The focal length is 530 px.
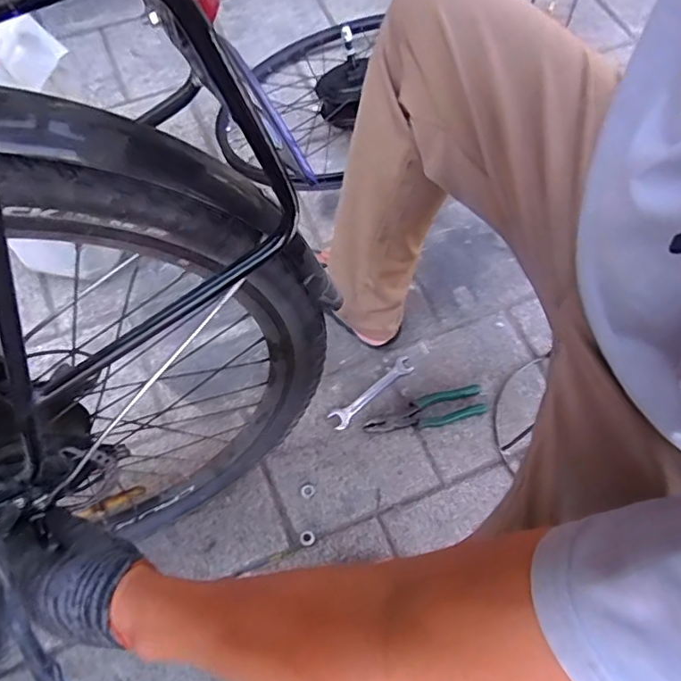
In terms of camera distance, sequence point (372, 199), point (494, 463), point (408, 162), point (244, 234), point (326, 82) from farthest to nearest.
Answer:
point (326, 82)
point (494, 463)
point (372, 199)
point (408, 162)
point (244, 234)

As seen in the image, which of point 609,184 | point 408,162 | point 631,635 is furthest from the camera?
point 408,162

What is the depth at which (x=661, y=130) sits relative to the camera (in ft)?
1.023

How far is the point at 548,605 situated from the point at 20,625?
1.875 feet

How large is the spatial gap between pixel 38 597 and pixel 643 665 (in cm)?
40.9

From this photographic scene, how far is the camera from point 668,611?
0.591ft

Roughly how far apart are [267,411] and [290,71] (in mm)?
880

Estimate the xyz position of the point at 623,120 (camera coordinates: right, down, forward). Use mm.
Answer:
(182, -139, 364)

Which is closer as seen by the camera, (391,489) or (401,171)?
(401,171)

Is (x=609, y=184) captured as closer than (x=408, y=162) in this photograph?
Yes

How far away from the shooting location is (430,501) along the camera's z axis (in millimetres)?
812

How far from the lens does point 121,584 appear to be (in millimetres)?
399

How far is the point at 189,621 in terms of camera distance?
353 millimetres

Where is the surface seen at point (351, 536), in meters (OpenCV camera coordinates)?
(0.017, 0.301, 0.783)

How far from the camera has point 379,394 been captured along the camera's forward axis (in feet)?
2.910

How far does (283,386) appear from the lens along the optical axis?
621mm

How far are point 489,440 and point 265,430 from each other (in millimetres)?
381

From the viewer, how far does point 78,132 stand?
32.1cm

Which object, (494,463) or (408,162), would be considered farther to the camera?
(494,463)

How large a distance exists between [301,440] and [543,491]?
518 millimetres

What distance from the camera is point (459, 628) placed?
23.7 cm

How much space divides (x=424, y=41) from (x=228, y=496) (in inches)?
25.58

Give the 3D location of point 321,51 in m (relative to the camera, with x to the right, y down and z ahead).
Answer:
(-0.041, -0.625, 1.253)
